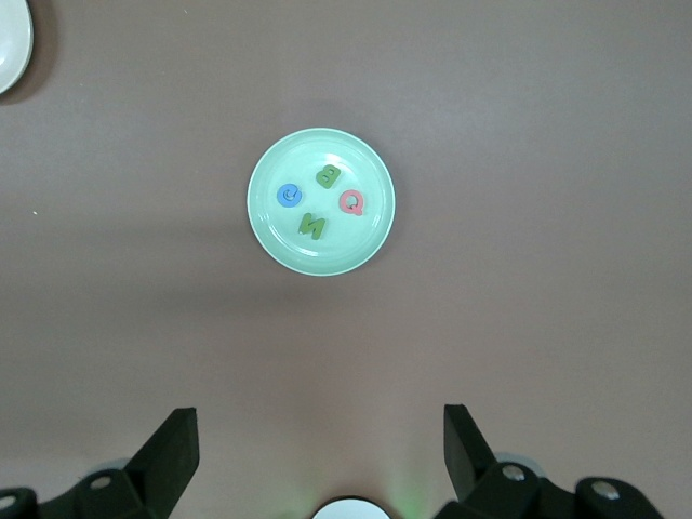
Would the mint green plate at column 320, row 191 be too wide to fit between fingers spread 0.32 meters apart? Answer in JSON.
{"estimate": false}
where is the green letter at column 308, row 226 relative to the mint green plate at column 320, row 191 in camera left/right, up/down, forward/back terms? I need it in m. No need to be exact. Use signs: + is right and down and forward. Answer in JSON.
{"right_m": -0.02, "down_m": 0.05, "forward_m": 0.01}
